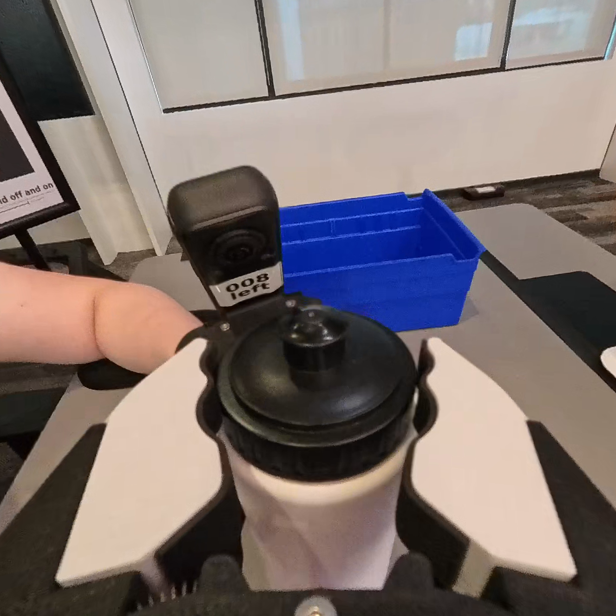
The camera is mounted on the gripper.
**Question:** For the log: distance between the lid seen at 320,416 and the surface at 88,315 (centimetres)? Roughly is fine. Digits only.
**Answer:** 41

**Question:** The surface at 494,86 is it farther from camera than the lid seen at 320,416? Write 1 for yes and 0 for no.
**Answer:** 1

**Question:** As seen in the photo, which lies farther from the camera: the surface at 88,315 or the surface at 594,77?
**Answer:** surface at 594,77

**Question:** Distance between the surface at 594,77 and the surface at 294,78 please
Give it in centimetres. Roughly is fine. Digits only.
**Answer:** 203

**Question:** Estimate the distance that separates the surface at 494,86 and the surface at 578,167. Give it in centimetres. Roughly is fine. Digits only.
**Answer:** 97

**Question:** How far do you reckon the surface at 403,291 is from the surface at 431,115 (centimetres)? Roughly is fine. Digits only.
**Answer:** 277

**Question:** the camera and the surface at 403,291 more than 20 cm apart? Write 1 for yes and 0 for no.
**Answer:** 1

